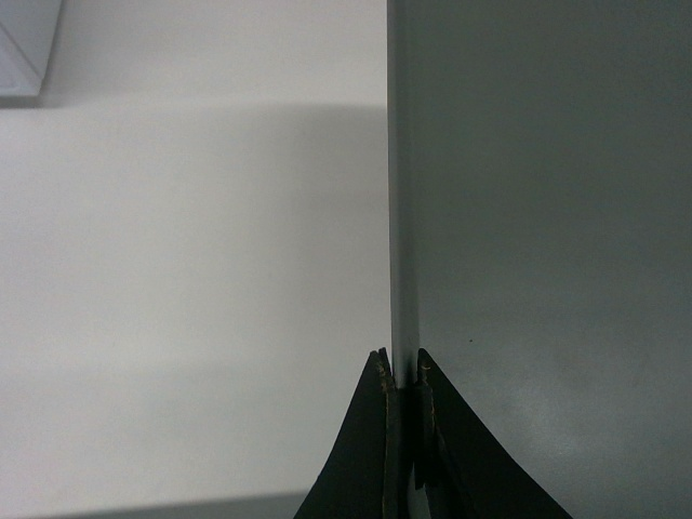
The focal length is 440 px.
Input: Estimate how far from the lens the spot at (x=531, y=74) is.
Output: roughly 0.14 m
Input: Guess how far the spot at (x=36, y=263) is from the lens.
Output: roughly 0.25 m
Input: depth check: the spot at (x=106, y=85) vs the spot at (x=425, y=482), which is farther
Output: the spot at (x=106, y=85)
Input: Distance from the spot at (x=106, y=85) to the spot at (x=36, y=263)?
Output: roughly 0.14 m
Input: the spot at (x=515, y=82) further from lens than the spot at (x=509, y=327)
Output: yes
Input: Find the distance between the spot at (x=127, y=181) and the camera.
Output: roughly 0.28 m
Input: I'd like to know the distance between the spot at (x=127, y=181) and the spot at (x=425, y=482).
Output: roughly 0.27 m
